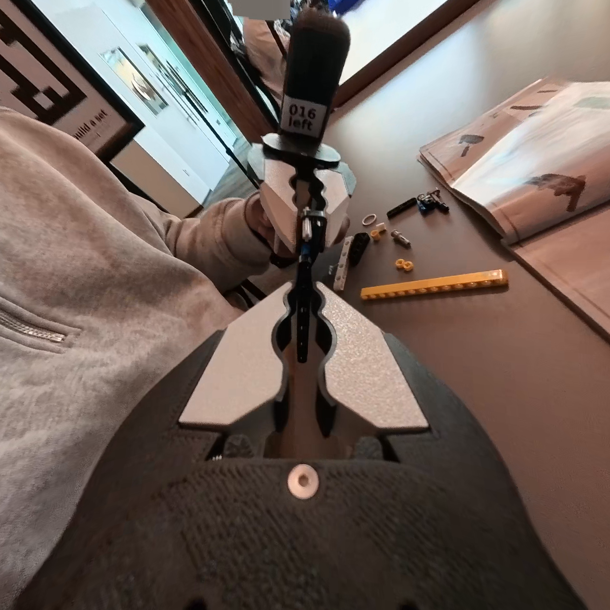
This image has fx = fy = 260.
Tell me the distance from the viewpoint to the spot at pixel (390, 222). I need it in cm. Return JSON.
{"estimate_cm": 26.8}
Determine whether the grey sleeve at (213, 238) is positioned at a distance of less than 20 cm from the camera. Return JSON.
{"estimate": false}
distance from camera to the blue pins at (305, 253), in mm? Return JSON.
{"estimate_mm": 144}
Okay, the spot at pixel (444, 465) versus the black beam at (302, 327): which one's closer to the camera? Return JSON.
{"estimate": "spot at pixel (444, 465)"}
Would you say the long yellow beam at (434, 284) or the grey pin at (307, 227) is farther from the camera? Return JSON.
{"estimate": "long yellow beam"}
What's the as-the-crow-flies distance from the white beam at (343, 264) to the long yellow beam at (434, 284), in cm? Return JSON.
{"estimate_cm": 9.3}
